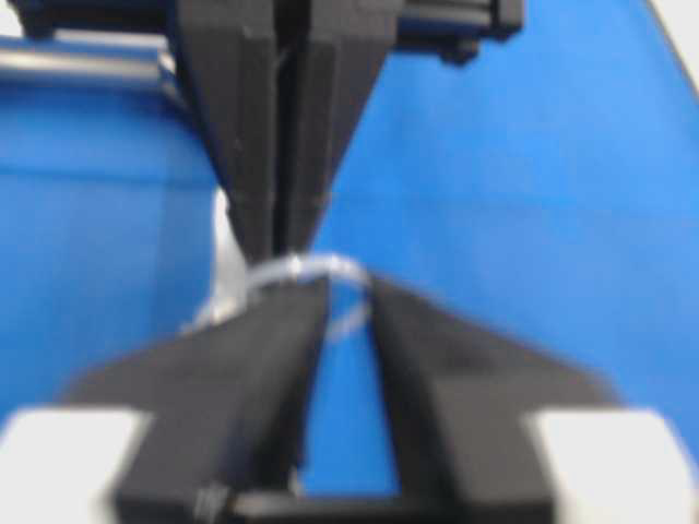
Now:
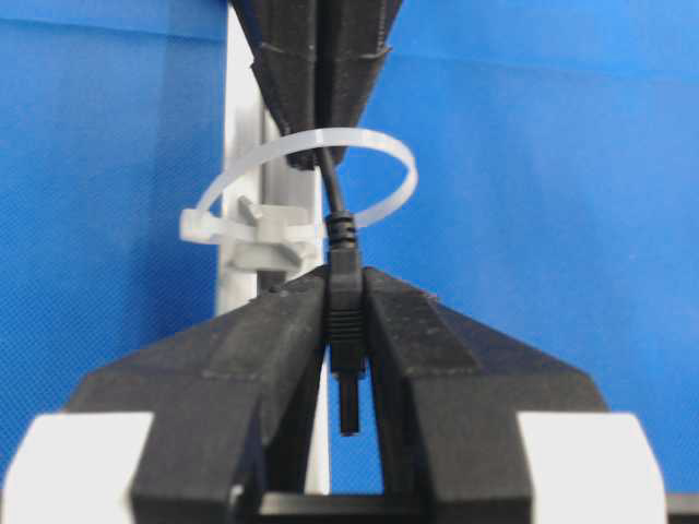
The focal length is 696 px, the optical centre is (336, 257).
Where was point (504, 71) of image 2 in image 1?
[453, 206]
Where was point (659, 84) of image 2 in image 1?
[587, 214]
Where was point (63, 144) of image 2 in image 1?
[76, 274]
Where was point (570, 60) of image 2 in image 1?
[510, 195]
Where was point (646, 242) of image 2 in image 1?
[581, 349]
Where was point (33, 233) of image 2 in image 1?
[48, 350]
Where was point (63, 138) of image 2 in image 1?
[76, 269]
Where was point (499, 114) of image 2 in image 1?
[450, 241]
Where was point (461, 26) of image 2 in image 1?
[415, 169]
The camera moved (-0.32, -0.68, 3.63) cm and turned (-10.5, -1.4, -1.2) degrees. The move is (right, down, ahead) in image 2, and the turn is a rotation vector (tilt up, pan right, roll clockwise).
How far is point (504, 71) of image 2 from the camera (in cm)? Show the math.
Match in image 1: (453, 206)
Lens distortion: small
Without the rotation = (453, 206) rotated by (10.5, 1.4, 1.2) degrees = (477, 77)
Shift in x = 477 − 504 = -27 px
Pixels from centre = 477 − 336 = 141 px
Depth = (focal length × move right − pixels from centre × move ahead) ÷ shift = (696 × (-0.32) − 141 × 3.63) ÷ (-27) = (-222.72 − 511.83) ÷ (-27) = -734.55 ÷ (-27) = 27.2 cm
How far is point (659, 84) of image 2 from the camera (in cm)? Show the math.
Match in image 1: (587, 214)
Lens distortion: small
Without the rotation = (587, 214) rotated by (10.5, 1.4, 1.2) degrees = (616, 88)
Shift in x = 616 − 659 = -43 px
Pixels from centre = 616 − 336 = 280 px
Depth = (focal length × move right − pixels from centre × move ahead) ÷ shift = (696 × (-0.32) − 280 × 3.63) ÷ (-43) = (-222.72 − 1016.4) ÷ (-43) = -1239.12 ÷ (-43) = 28.8 cm
